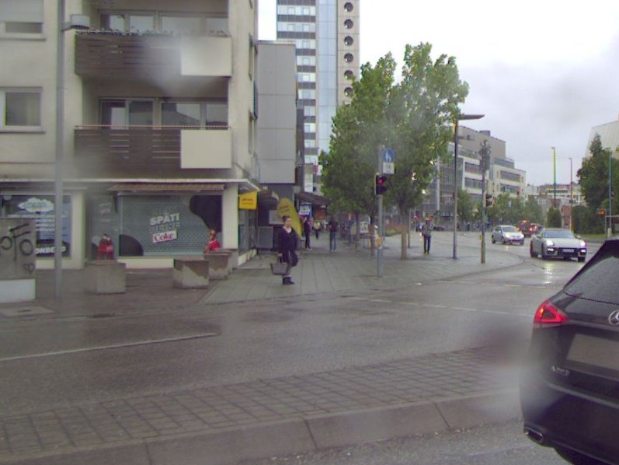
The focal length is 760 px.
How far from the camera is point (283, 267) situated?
1879cm

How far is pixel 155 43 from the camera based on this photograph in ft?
77.7

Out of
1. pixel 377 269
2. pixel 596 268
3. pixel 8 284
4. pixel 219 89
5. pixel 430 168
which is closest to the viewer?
pixel 596 268

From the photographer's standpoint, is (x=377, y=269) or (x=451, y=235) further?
(x=451, y=235)

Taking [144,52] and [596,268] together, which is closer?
[596,268]

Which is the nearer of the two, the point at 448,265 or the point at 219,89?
the point at 448,265

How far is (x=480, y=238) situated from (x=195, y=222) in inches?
484

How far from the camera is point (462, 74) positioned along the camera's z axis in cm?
3211

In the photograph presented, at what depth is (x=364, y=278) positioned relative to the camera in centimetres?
1763

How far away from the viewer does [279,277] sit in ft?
56.6

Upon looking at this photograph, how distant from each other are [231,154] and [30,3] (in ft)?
24.6

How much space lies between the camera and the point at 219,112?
26.1 m

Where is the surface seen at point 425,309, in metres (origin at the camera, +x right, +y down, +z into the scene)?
(1.76, 1.12, 11.44)

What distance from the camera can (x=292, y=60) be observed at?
3414 cm

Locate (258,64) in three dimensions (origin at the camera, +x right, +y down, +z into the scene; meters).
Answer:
(-2.22, -7.13, 33.96)

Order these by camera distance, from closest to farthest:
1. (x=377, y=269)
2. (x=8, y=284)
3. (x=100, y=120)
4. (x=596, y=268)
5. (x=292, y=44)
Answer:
(x=596, y=268)
(x=8, y=284)
(x=377, y=269)
(x=100, y=120)
(x=292, y=44)

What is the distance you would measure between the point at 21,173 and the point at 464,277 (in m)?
14.2

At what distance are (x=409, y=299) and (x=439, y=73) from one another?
20164mm

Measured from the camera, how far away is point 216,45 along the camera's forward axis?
23.7 metres

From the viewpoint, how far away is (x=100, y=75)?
25517 mm

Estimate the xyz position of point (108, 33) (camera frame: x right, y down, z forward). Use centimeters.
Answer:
(-607, -582, 2372)

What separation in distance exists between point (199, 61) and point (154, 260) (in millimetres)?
6006

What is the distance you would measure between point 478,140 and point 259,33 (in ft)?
35.6
